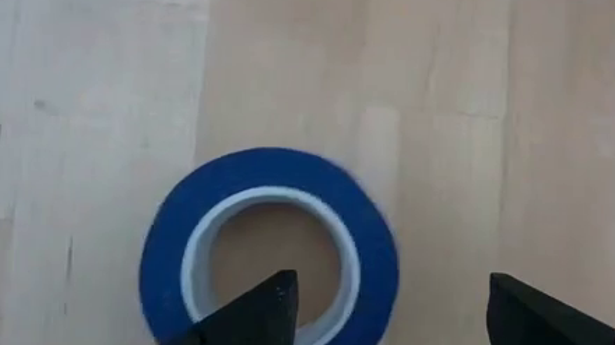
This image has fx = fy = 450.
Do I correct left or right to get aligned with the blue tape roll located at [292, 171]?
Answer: Left
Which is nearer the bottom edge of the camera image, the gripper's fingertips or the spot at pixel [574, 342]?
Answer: The spot at pixel [574, 342]
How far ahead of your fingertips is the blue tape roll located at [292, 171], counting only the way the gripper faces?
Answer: 0.3 in
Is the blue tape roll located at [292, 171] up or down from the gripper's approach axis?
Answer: Up
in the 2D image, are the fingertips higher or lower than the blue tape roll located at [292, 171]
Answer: Lower
